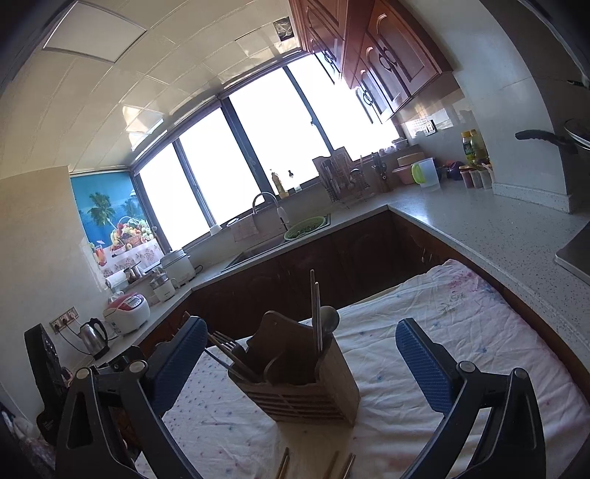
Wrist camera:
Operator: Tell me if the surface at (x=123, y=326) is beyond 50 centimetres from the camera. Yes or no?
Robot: yes
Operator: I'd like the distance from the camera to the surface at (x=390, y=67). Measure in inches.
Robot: 27.8
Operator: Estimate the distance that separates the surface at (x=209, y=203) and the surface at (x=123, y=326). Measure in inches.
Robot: 56.5
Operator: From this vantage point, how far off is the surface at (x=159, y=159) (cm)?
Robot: 197.8
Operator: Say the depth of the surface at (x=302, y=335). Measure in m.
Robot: 0.277
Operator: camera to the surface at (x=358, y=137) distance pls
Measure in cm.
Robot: 170.7
